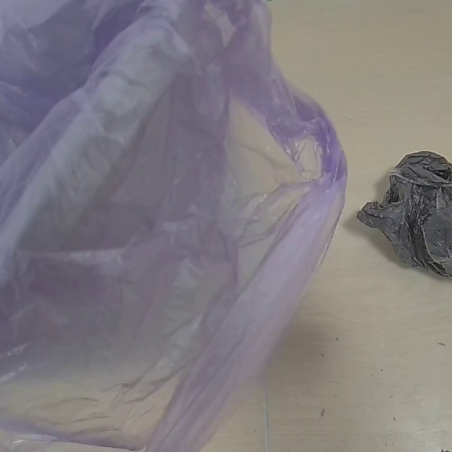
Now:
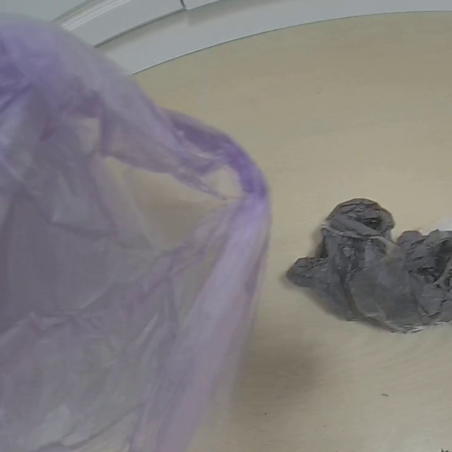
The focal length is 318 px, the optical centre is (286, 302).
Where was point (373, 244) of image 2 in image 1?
[444, 192]
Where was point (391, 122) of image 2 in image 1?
out of view
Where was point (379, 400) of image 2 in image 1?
[436, 348]
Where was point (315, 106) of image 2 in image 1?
[378, 63]
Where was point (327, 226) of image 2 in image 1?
[397, 174]
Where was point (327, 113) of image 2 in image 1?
[390, 71]
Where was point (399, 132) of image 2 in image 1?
out of view
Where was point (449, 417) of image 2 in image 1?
out of view
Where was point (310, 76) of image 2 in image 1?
[372, 35]
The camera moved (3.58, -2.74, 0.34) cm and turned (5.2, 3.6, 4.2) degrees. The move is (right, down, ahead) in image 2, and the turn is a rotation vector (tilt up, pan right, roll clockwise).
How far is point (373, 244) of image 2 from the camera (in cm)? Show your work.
Match in image 1: (444, 192)
Lens distortion: too large to triangulate
Depth ≈ 22.3 cm
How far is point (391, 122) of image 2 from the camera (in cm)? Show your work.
Match in image 1: out of view, so can't triangulate
Depth ≈ 33.3 cm
